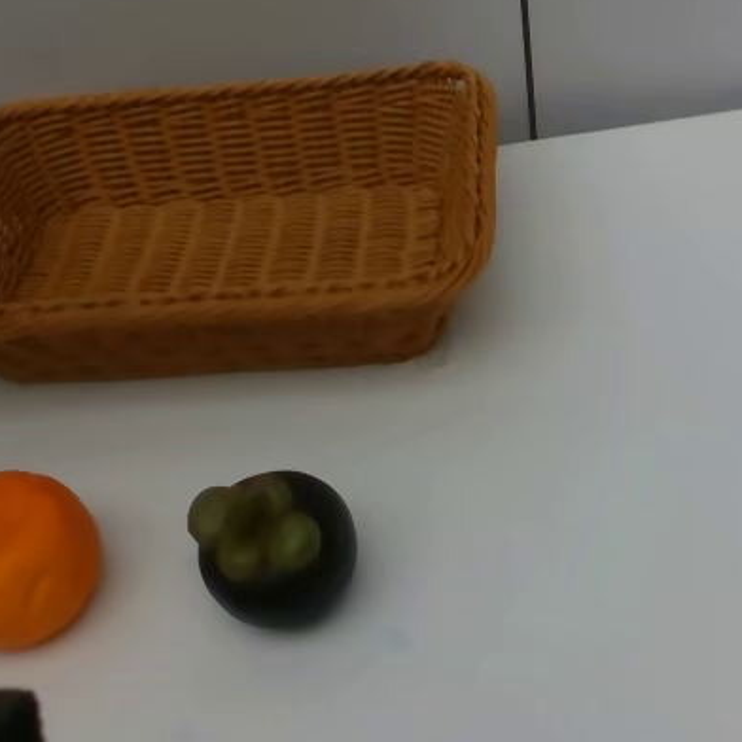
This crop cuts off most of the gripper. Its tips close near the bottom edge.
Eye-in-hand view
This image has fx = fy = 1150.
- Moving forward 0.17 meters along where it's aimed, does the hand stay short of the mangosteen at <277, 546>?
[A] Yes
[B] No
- [A] Yes
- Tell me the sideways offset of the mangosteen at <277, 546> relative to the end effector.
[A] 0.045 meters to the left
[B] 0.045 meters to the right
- [A] 0.045 meters to the left
